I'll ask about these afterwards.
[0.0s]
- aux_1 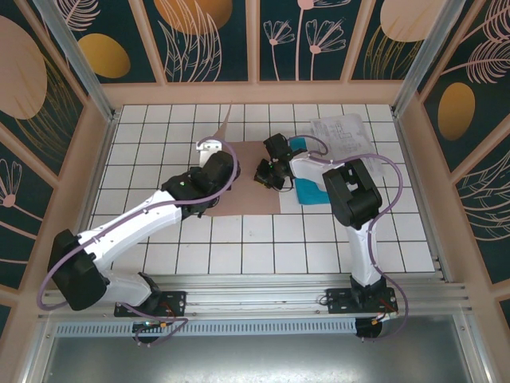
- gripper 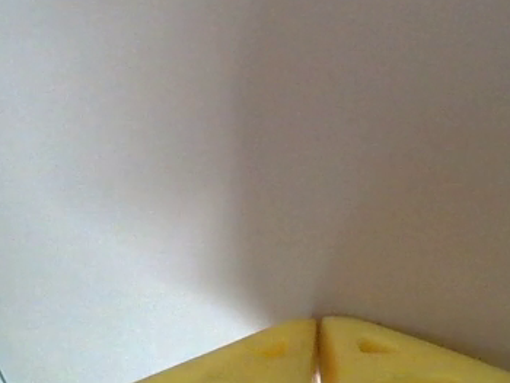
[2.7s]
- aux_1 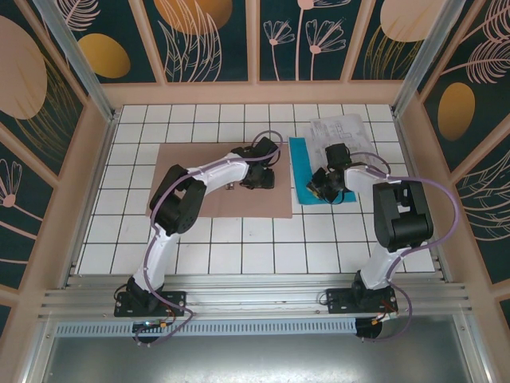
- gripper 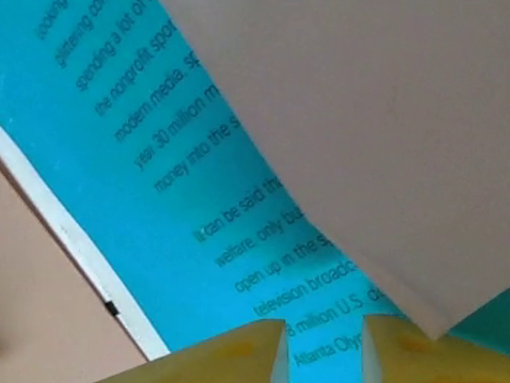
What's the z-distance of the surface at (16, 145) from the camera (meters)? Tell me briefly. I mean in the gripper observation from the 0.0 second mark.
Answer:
0.128 metres or so.
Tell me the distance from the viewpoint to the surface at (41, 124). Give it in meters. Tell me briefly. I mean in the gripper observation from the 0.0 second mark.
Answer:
Maybe 0.118 metres.
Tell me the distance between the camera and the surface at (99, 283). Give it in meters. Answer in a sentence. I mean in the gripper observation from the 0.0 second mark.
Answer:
It's roughly 0.130 metres from the lens.
